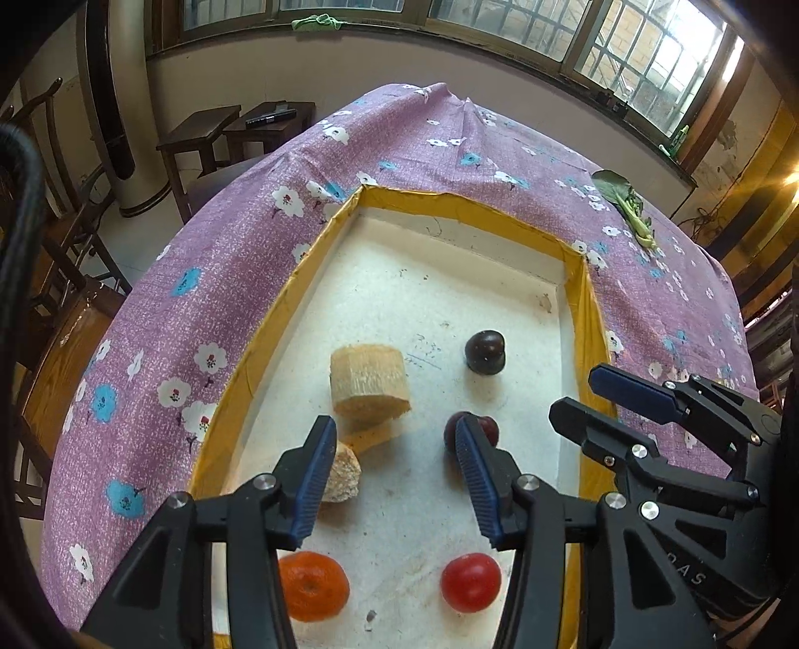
To land on the leafy green stalk @ (624,199), should the beige cut chunk @ (370,382) move up or down on screen?
up
From the orange mandarin @ (312,592), which vertical direction in the image leads to the stool @ (200,134)? Say up or down.
up
Is the beige cut chunk @ (370,382) more than 52 mm wide? Write 1 for yes and 0 for no.
0
Which direction, right or left, would a robot push the leafy green stalk @ (624,199) to get it to the dark plum @ (485,351)?
left
Does the dark plum @ (485,351) have a width below 60 mm? Write 1 for yes and 0 for no.
1
